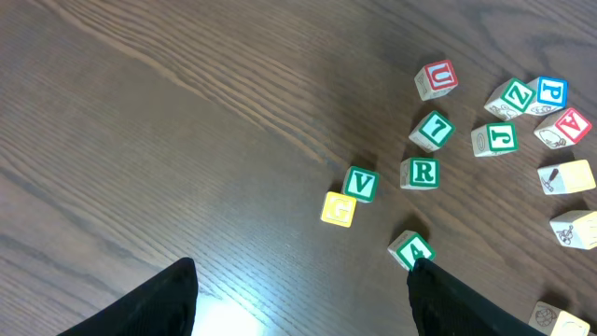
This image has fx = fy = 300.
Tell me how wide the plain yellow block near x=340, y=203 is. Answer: The plain yellow block near x=340, y=203: about 1.2 inches.
